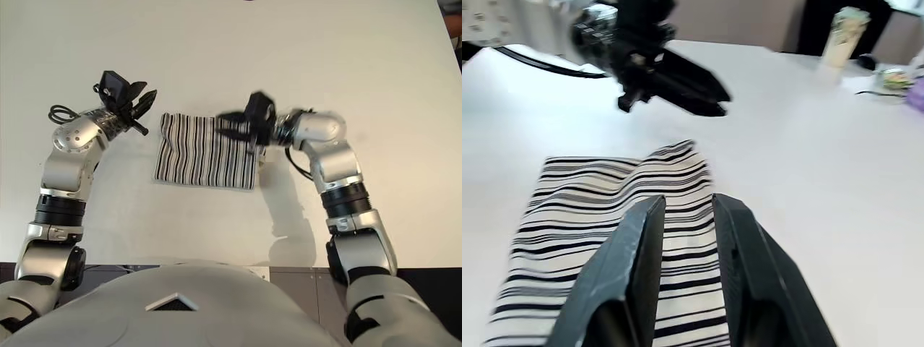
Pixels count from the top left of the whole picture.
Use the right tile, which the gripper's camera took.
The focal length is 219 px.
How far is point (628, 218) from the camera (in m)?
0.07
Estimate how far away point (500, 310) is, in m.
0.13
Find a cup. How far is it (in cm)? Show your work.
Location: (842, 32)
Edge pixels: (831, 30), (857, 44)
Span in pixels = √((857 − 831)² + (44 − 30)²) = 30 px
Physical span ≈ 9.1 cm
Distance from the camera = focal length × physical span ÷ span in pixels = 219 × 9.1 ÷ 30 = 66.4 cm
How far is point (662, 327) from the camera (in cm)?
13.7
